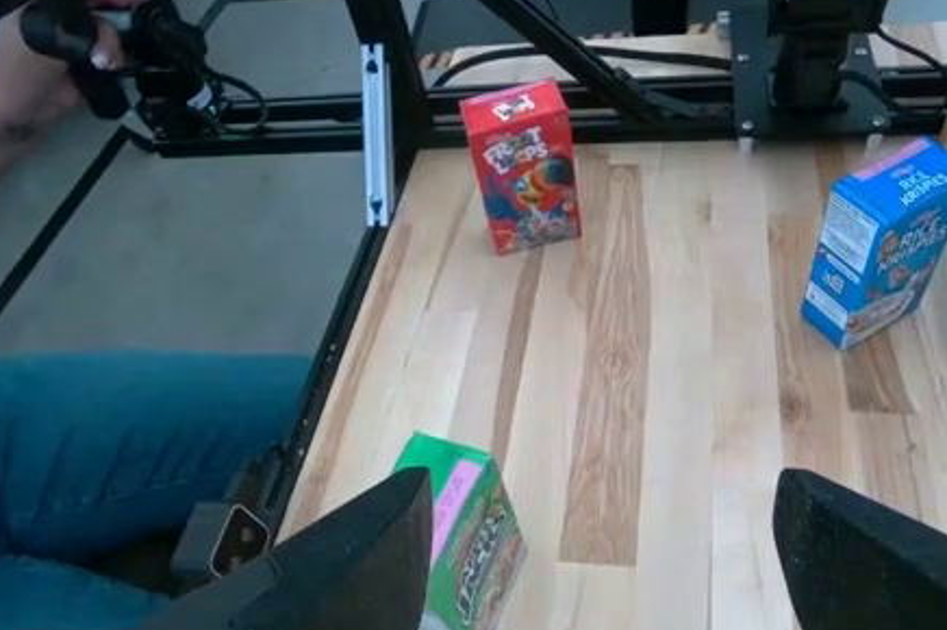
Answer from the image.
(1) How much more forward travel do the fingers need to be level with the green box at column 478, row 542?
Solution: approx. 203 millimeters
(2) To point the jaws dead-on at the green box, how much should they move horizontally and vertically in the gripper's own frame?
Solution: left 41 millimeters; down 140 millimeters
